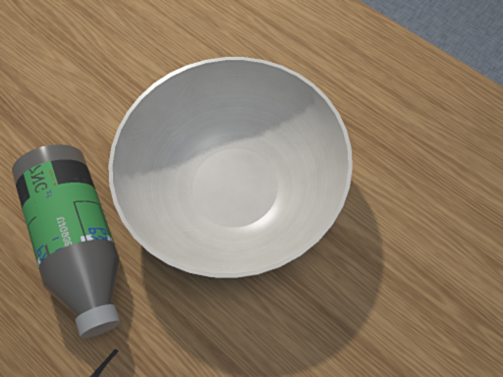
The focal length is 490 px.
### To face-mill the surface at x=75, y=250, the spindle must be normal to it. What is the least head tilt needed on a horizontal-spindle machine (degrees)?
76

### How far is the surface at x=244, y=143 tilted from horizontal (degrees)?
11

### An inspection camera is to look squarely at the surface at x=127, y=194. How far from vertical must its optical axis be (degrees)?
68

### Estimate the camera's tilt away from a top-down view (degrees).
23

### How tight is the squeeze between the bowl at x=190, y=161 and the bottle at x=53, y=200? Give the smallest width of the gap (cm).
2.3

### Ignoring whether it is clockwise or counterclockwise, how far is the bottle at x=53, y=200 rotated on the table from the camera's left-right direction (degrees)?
66

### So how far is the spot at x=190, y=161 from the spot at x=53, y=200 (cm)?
12.2

